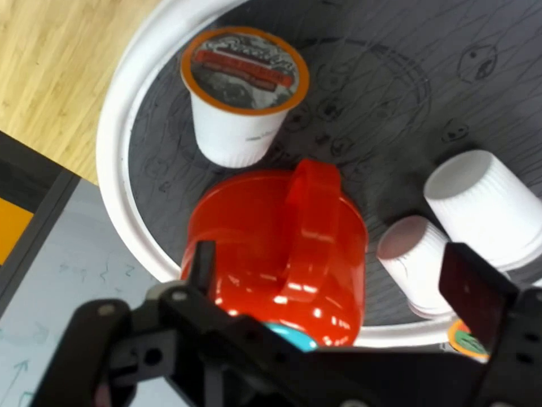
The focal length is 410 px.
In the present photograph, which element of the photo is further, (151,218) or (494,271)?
(151,218)

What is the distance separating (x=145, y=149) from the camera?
223mm

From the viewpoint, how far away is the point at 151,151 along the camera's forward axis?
22.4cm

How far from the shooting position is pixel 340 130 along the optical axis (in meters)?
0.204

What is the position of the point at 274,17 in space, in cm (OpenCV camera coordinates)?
(0.1, -7.3, 16.5)

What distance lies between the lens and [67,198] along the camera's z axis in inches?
39.88

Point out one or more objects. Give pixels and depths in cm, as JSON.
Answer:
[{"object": "orange-rimmed pod", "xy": [243, 96], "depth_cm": 15.1}]

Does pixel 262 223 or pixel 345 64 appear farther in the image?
pixel 262 223

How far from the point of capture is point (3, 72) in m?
0.400

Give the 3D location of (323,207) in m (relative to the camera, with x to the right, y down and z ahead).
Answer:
(0.021, 0.002, 0.169)

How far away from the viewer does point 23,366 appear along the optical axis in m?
0.761

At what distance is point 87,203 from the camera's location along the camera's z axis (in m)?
1.033

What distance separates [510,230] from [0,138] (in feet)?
5.771

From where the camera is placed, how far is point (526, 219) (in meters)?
0.193

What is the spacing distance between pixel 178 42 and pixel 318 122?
7.4 cm

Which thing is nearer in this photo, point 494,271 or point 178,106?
point 494,271

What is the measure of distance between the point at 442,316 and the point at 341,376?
195 millimetres

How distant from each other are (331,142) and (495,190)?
0.077m
